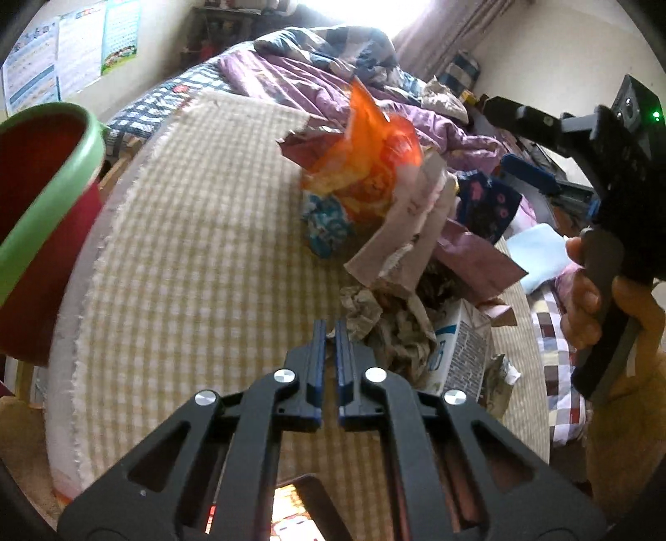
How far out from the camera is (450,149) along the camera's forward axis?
1.059m

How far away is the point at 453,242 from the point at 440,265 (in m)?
0.022

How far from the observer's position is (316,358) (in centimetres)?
8.9

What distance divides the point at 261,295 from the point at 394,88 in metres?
1.675

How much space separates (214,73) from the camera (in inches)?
36.31

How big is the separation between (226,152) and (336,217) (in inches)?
5.45

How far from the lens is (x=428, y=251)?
6.15 inches

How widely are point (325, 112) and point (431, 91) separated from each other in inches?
33.70

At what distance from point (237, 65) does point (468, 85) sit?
2296 millimetres

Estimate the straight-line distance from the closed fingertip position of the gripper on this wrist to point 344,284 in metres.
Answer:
0.071

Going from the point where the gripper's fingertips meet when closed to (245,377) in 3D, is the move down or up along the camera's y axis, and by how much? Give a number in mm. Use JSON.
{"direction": "down", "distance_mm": 34}

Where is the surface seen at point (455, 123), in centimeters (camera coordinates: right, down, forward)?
(76.3, -85.6, 129.3)

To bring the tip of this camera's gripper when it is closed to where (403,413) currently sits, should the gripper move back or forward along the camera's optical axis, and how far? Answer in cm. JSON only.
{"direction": "back", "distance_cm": 7.0}

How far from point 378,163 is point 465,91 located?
2654 millimetres

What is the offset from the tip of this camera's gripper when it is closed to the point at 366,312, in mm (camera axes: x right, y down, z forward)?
(20, -6, 13)

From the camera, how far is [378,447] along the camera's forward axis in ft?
0.457

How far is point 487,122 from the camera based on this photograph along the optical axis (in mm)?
1582

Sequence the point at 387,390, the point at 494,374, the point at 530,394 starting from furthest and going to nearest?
the point at 530,394
the point at 494,374
the point at 387,390

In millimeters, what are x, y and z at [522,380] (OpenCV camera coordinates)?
(237, 148, 228)

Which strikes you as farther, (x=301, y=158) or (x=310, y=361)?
(x=301, y=158)

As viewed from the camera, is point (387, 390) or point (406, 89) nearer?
point (387, 390)

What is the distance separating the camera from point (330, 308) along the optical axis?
0.599 feet

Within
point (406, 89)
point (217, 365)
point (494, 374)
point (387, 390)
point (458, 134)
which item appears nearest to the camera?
point (387, 390)

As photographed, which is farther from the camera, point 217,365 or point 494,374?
point 494,374

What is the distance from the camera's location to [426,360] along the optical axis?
0.474ft

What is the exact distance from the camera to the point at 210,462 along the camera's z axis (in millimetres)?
46

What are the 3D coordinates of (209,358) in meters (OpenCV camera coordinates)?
(-0.072, 0.057, 0.132)
